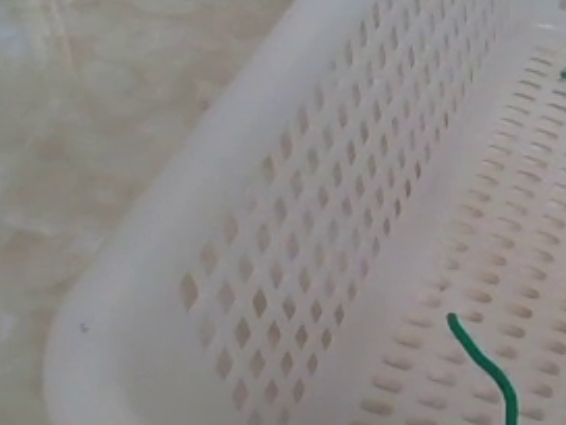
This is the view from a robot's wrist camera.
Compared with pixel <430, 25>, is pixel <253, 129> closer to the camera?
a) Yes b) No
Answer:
a
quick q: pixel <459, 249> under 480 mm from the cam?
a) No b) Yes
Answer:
b
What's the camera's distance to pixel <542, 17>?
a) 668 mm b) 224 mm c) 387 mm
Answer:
c
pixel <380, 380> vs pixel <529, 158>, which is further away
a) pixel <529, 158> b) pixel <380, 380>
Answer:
a
